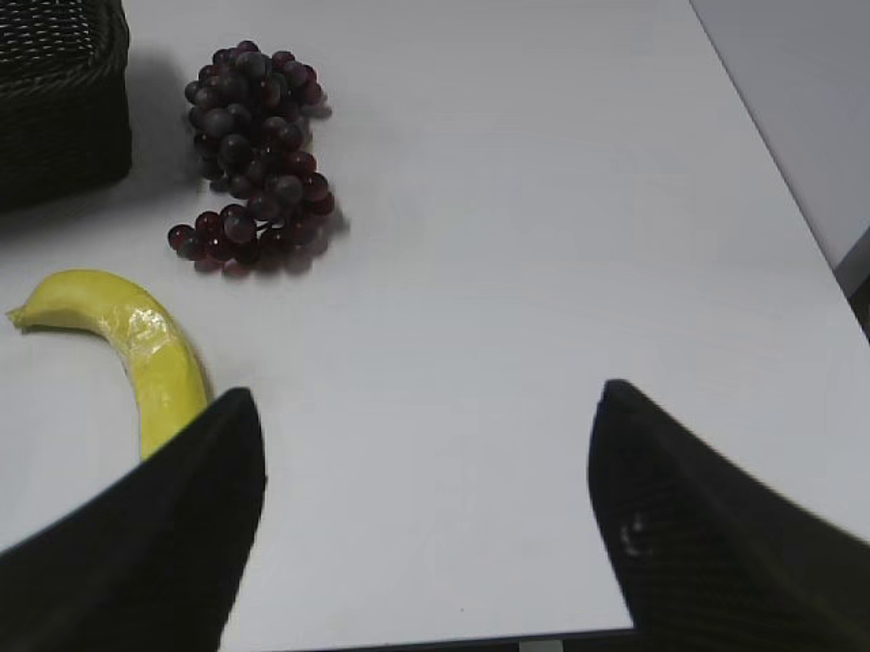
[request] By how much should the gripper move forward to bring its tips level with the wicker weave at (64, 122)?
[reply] Roughly 32.1 cm ahead of the tips.
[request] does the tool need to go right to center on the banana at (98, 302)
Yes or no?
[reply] No
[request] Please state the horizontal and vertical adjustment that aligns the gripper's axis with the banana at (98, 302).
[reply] Shift 18.1 cm to the left and 8.2 cm down.
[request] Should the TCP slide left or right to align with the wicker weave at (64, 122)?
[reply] Left.
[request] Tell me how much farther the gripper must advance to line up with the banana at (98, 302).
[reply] About 24.7 cm.
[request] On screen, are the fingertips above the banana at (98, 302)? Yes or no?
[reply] No.
